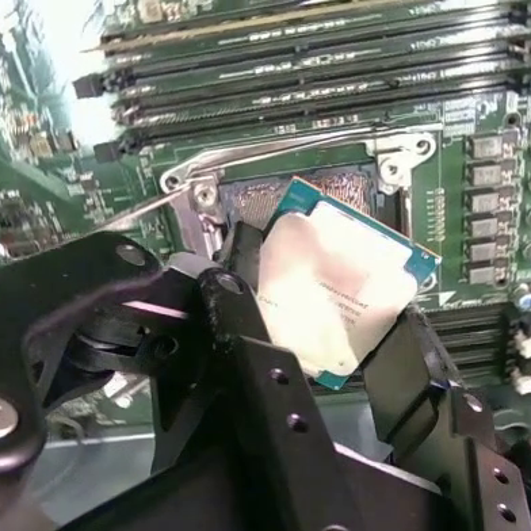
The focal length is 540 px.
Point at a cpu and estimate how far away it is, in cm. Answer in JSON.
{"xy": [331, 293], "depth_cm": 14.5}
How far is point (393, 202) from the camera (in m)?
0.21
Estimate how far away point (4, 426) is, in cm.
6.0
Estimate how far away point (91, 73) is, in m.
0.17
